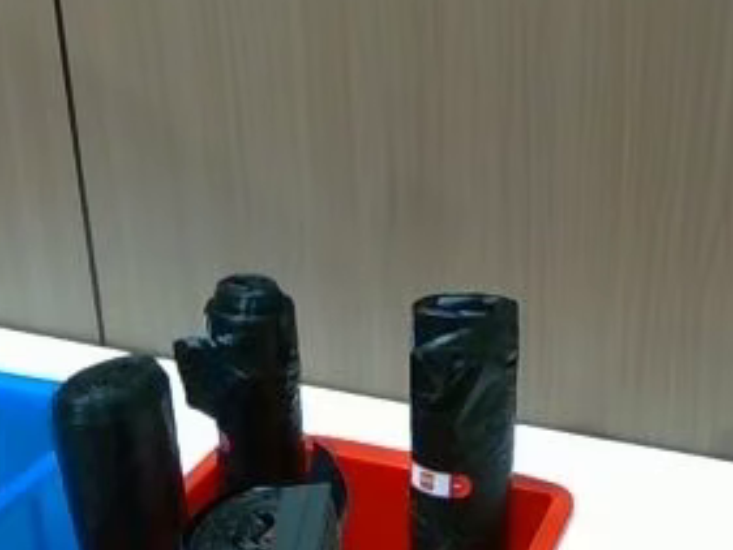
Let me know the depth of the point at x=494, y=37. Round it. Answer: It's about 58 centimeters away.
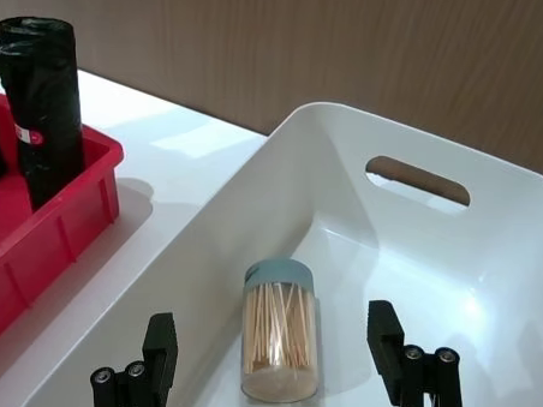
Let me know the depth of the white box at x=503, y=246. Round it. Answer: It's about 35 centimeters away.
